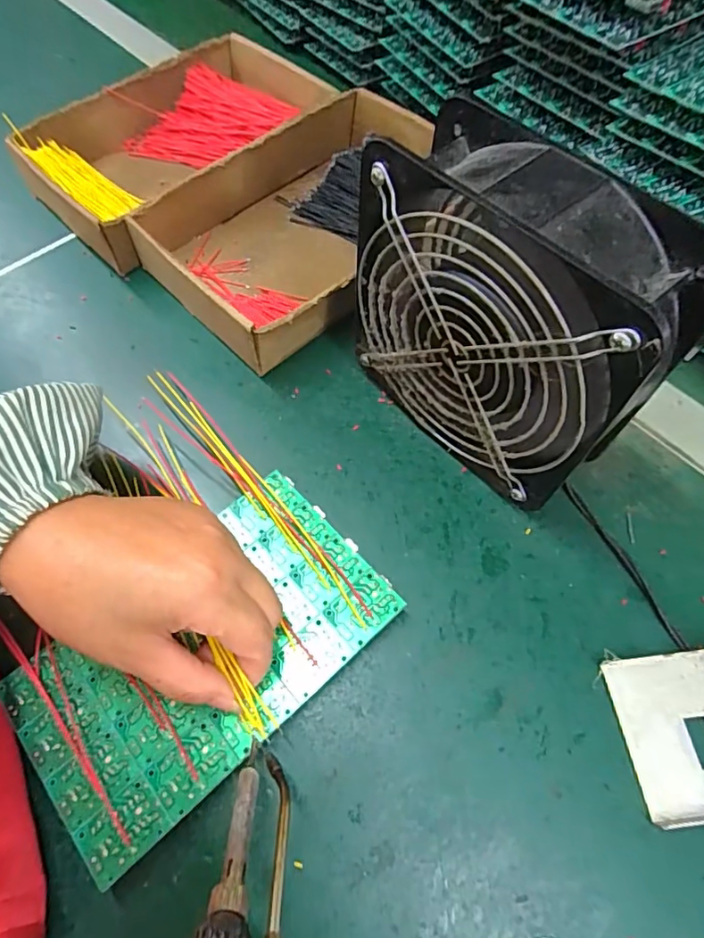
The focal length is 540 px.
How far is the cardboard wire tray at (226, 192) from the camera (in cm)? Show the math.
Edge pixels: (55, 111), (345, 317)
Actual size ≈ 27.8 cm
Apparent size = sqrt((345 - 55)^2 + (317 - 111)^2) = 356 px
Depth = focal length * actual size / apparent size = 540 * 27.8 / 356 = 42.2 cm
